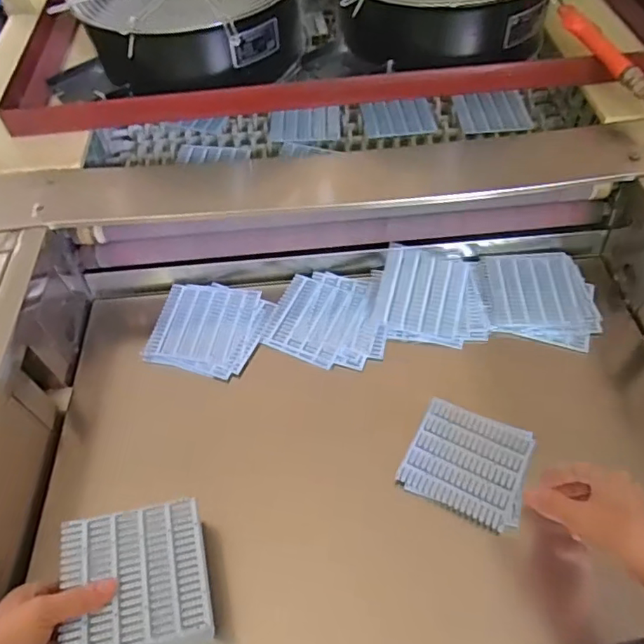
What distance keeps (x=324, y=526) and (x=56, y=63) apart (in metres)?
0.897

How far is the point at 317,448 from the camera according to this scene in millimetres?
1040

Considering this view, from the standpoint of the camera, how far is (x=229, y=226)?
27.15 inches

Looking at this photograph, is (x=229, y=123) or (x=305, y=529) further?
(x=305, y=529)

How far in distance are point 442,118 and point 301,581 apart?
2.629 feet

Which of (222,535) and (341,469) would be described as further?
(341,469)

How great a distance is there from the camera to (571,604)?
0.514 metres

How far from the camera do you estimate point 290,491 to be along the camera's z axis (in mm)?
1003

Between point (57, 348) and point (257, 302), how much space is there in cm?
24.1

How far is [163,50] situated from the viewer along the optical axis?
70.6 cm

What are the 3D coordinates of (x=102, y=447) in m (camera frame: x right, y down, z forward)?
(-0.364, 0.209, 0.890)

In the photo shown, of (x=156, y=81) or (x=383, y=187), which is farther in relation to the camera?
(x=383, y=187)

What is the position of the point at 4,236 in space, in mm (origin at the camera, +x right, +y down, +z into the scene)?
(-374, -100, 632)

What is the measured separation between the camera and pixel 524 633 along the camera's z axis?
0.821 m

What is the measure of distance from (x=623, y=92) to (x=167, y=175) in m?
0.649

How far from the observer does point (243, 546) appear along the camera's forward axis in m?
0.945

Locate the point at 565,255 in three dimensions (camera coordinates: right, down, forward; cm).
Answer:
(32.6, -9.0, 71.9)

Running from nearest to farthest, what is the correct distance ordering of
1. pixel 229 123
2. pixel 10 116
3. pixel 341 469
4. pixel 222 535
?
1. pixel 10 116
2. pixel 229 123
3. pixel 222 535
4. pixel 341 469

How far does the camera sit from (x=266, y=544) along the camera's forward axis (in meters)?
0.954

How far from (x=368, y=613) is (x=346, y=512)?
0.169m

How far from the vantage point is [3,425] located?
51.4 cm

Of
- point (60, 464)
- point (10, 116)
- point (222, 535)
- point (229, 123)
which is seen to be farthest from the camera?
point (222, 535)

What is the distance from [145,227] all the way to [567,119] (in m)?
0.622
